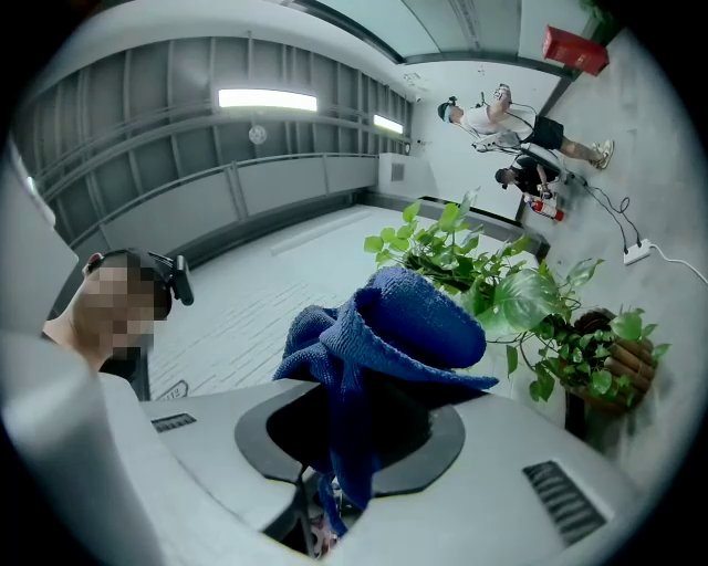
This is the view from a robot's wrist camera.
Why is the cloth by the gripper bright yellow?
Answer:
The cloth by the gripper is actually blue, not yellow.
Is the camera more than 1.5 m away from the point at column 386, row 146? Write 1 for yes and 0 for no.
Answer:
1
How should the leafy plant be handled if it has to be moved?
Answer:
Gently, holding the pot, not the leaves.
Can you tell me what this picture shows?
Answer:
It's a fisheye view, turned on its side, of a gripper with a cloth in front of it, leafy potted greenery, and a few people in an indoor space with long ceiling lights.
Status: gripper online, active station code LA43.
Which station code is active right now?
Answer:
The active station code is LA43.
